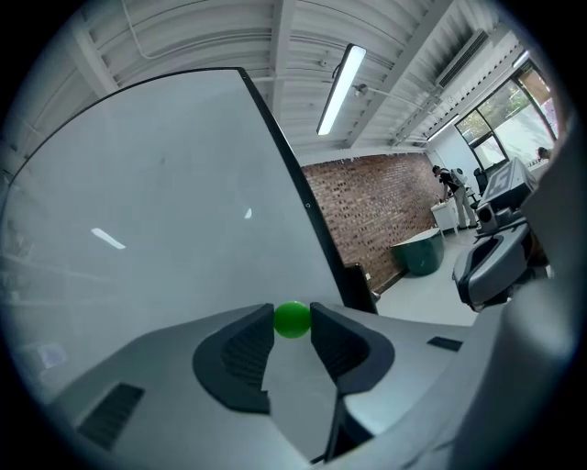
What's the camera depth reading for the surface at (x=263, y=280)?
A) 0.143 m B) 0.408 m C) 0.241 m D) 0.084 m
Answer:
A
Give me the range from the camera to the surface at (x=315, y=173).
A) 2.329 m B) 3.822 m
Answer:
A
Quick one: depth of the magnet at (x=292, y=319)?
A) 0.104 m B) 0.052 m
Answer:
A
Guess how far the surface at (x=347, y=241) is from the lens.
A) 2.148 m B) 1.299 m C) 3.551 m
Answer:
A
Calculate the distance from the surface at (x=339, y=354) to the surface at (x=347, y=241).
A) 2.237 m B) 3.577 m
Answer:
A
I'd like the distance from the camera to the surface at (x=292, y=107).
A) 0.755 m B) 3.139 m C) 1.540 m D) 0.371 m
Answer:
C
